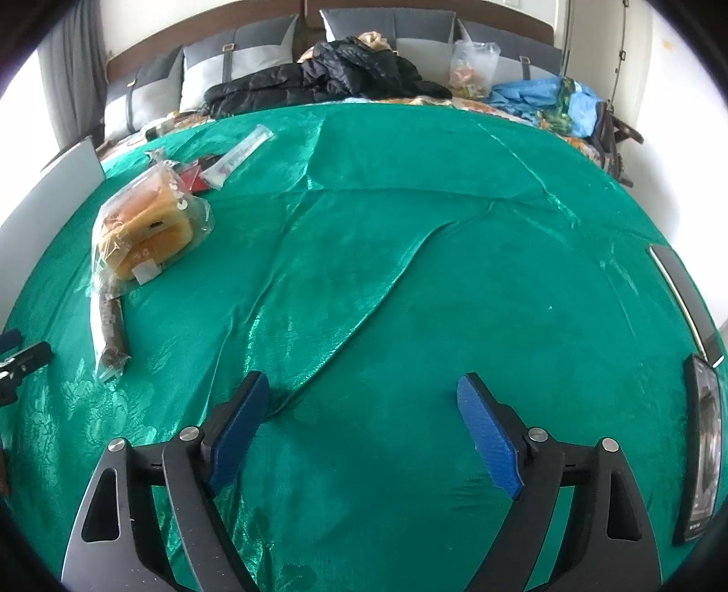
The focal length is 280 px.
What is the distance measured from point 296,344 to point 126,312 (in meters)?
0.13

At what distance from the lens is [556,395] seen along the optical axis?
110 millimetres

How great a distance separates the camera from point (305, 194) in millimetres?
214

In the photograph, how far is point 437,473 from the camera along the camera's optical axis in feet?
0.31

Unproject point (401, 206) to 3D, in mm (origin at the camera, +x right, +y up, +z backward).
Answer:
(31, 71, -201)

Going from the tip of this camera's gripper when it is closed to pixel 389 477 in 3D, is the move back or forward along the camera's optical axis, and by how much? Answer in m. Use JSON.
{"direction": "back", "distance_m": 0.034}

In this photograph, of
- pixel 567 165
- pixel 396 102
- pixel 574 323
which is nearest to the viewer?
pixel 574 323

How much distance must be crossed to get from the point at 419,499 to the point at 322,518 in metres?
0.04

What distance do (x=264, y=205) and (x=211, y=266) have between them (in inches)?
2.76

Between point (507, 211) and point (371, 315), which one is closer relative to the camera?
point (371, 315)

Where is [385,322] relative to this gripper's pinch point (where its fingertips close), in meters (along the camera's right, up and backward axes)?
(0.012, 0.026, -0.011)

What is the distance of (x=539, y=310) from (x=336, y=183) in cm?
18.5

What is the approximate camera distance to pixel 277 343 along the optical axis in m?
0.13

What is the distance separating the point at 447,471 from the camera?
0.312ft

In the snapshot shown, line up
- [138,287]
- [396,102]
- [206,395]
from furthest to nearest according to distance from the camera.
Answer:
[396,102], [138,287], [206,395]

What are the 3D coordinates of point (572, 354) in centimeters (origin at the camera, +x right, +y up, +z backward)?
(12.0, -3.0, -12.3)

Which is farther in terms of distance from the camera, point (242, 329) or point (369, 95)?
point (369, 95)

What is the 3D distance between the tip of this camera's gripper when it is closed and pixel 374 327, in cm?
2.6

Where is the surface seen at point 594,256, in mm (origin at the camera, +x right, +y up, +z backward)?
(197, 37, -172)

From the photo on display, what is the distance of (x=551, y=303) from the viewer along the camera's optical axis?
145 mm

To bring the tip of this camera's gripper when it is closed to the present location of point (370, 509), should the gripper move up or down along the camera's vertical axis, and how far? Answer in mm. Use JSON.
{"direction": "down", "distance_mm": 44}

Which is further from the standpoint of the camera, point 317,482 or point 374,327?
point 374,327

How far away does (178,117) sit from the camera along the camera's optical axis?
80.4cm

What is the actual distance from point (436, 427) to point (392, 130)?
349 mm

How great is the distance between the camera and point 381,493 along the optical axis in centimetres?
9.1

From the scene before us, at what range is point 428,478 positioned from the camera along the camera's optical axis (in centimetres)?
9.4

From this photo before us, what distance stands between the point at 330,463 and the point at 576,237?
25.0 centimetres
